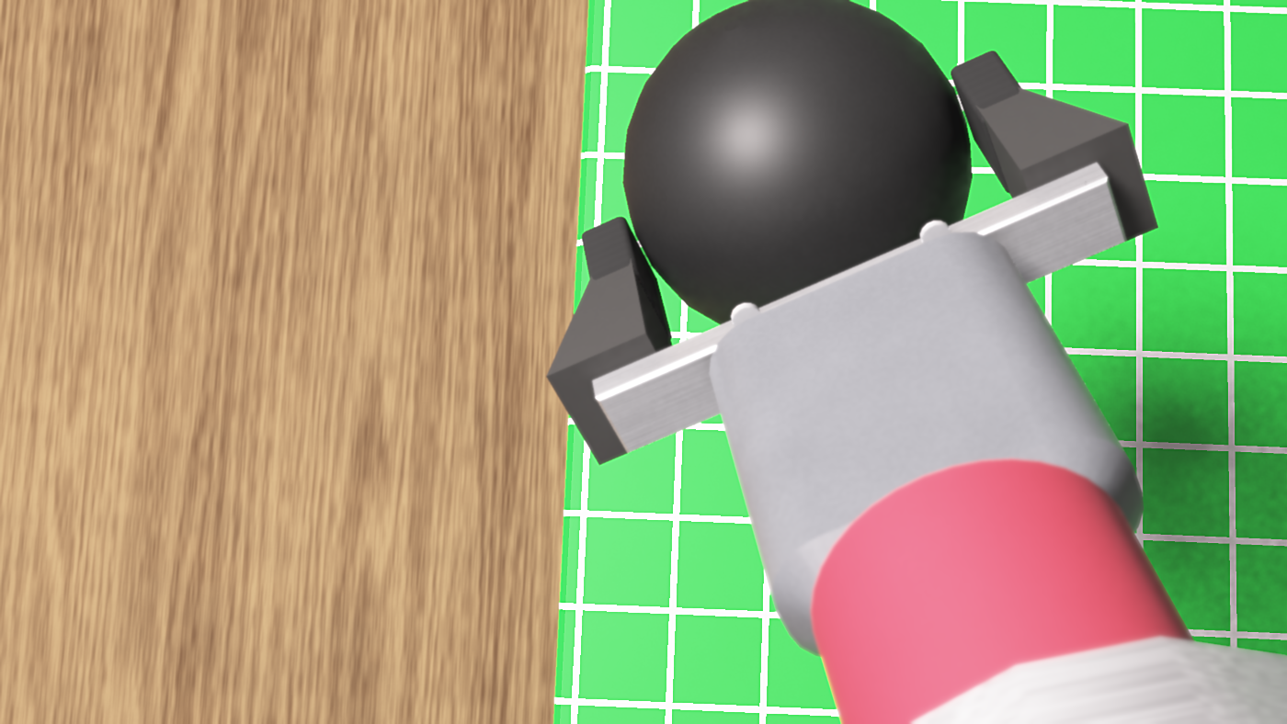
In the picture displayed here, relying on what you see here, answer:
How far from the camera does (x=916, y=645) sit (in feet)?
0.67

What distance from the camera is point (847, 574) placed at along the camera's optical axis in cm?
22.1

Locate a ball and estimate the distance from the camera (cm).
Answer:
(790, 151), 29.9 cm

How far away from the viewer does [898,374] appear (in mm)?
254

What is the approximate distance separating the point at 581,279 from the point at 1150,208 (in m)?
0.27

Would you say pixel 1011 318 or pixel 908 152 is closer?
pixel 1011 318

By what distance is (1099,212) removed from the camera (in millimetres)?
283

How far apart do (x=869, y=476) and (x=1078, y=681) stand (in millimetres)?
69

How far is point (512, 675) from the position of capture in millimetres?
1252

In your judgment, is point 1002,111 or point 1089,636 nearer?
point 1089,636

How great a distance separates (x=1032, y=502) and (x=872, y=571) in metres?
0.02

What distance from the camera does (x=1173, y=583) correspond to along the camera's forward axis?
0.52m

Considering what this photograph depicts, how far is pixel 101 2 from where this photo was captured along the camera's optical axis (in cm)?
133.1

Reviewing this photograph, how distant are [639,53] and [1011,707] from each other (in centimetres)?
40.1

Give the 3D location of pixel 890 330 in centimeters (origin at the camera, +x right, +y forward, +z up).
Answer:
(3.8, 26.3, 0.5)

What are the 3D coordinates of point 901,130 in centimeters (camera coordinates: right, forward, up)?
(4.6, 30.3, 4.1)

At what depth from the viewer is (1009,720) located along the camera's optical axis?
0.17 meters

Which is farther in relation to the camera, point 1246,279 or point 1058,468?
point 1246,279
